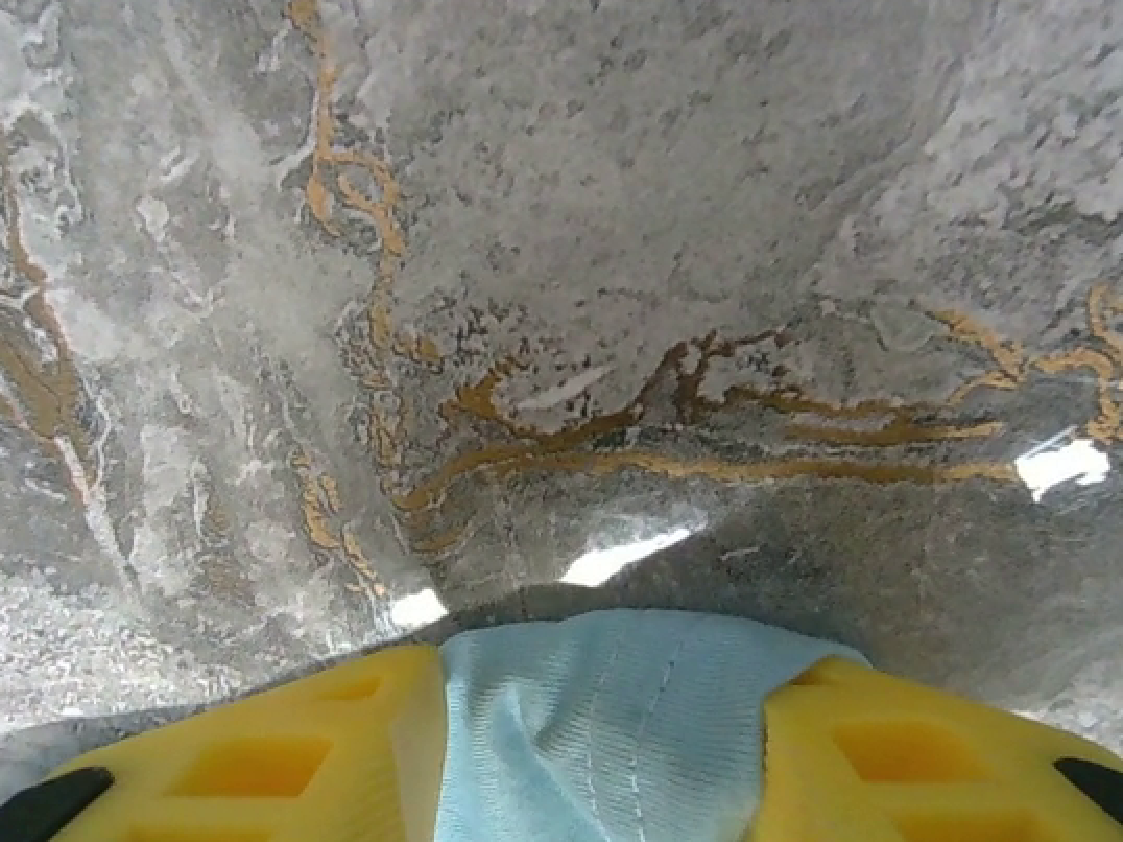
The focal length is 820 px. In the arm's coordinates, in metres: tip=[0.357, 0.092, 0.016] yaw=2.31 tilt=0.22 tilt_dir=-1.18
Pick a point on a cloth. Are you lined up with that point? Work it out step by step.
Cloth: at (602, 730)
Where the gripper would land: (579, 679)
Gap right in the image ≈ 0.004 m
Gap up in the image ≈ 0.000 m
Image right, in the arm's axes = (cos(yaw), sin(yaw)) = (cos(2.31), sin(2.31)) = (-0.674, 0.739)
Image up, in the arm's axes = (-sin(yaw), cos(yaw)) = (-0.739, -0.674)
Move = gap right × image right + gap up × image up = 0.004 × (-0.674, 0.739) + 0.000 × (-0.739, -0.674) = (-0.003, 0.003) m
New position = tip + move = (0.357, 0.092) + (-0.003, 0.003) = (0.354, 0.095) m
Length of the move = √((-0.003)² + 0.003²) = 0.004 m
Lined up (within 0.02 m)? 0.004 < 0.02, so yes
